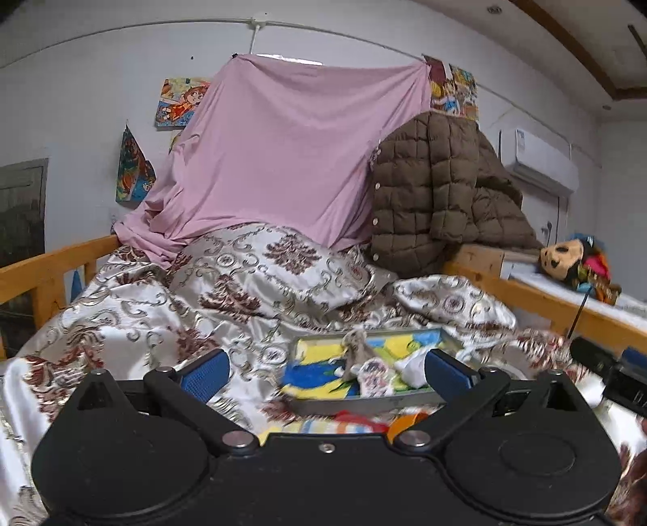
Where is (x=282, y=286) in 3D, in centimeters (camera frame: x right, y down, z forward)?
(-11.9, 1.8, 80.8)

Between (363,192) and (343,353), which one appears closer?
(343,353)

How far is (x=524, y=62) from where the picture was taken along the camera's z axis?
1.520 m

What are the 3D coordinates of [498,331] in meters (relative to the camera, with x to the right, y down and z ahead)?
(0.398, 0.119, 0.615)

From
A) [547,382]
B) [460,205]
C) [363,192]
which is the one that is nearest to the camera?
[547,382]

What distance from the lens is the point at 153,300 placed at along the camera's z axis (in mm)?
621

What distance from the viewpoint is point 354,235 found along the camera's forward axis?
1.405 meters

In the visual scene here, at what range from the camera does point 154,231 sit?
941 mm

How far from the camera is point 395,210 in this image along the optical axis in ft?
3.601

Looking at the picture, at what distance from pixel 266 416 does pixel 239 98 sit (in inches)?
50.84

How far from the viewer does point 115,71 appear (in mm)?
1047

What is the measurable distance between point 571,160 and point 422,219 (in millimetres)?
2020

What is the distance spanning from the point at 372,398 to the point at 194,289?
54.4 centimetres

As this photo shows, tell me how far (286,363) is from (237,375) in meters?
0.109

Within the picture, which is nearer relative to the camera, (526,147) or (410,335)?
(410,335)

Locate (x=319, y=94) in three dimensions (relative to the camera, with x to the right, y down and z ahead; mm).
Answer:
(-38, -867, 1224)

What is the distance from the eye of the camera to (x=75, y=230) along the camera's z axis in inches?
45.73

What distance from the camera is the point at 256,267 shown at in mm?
844

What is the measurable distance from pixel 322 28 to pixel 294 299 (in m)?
1.479

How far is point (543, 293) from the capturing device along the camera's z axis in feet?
1.981

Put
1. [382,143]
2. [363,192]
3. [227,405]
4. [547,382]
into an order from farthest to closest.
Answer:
[363,192] → [382,143] → [227,405] → [547,382]

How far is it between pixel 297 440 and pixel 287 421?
404mm

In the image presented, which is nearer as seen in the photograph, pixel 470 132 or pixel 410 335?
pixel 410 335
